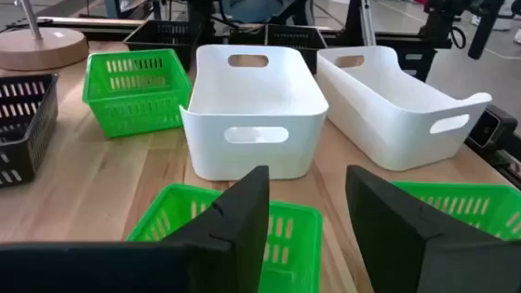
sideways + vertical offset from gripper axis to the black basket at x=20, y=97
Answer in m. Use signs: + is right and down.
(-0.323, +0.030)
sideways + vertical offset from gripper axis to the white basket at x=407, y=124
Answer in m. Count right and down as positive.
(+0.113, +0.044)
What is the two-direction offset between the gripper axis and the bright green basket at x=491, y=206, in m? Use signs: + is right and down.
(+0.163, +0.091)
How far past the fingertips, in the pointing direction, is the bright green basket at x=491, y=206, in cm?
11.6
